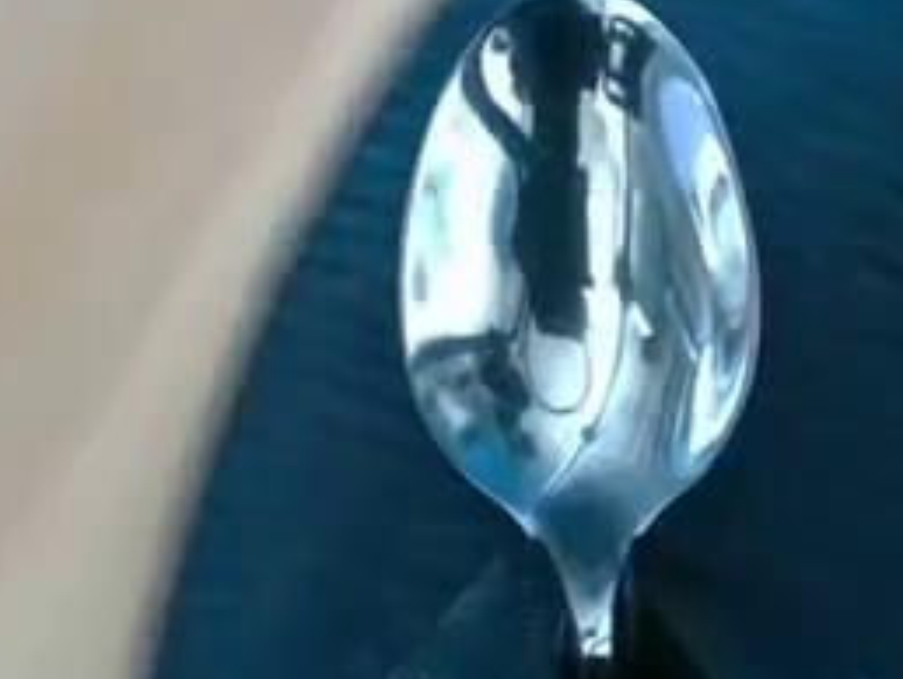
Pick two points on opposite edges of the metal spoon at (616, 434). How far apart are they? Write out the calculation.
Real size: about 2.6 cm
Endpoints: (454, 461), (737, 414)
Size in pixels = sqrt((737 - 454)^2 + (461 - 414)^2) = 287 px
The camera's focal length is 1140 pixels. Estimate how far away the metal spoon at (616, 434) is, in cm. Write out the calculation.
Depth = focal length * real size / size in pixels = 1140 * 2.6 / 287 = 10.3 cm
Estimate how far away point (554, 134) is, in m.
0.102
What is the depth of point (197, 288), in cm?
13.1
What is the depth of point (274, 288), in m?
0.127
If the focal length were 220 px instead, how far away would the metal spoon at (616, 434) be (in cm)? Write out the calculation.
Depth = focal length * real size / size in pixels = 220 * 2.6 / 287 = 2.0 cm
